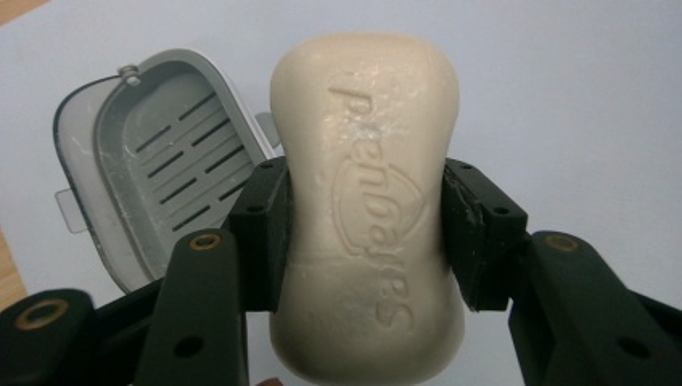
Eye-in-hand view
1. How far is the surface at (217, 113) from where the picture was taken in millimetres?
174
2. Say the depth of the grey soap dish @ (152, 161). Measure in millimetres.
183
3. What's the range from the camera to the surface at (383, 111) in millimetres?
90
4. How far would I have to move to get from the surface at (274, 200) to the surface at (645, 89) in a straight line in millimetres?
260
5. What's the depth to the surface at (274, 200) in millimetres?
83
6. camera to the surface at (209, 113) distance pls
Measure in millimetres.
175
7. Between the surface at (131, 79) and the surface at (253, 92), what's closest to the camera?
surface at (131, 79)
